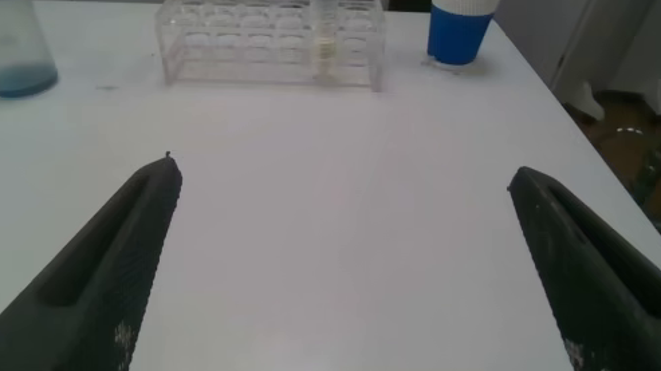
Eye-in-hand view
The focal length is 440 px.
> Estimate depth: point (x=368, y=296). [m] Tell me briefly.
Depth: 0.283m.
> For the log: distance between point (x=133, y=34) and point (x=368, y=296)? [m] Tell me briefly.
Around 0.491m, point to point.
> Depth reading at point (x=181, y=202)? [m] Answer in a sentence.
That's 0.337m.
